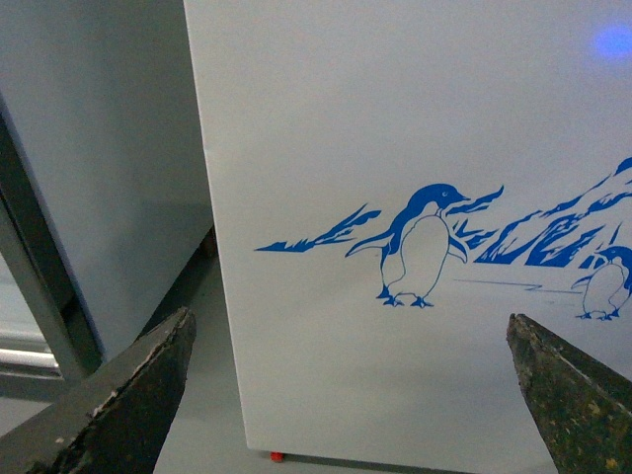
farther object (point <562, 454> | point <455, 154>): point <455, 154>
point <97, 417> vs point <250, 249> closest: point <97, 417>
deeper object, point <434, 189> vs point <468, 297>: point <468, 297>
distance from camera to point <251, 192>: 0.321m
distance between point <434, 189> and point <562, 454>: 0.241m
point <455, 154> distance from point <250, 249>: 0.188m
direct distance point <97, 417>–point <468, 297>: 0.342m
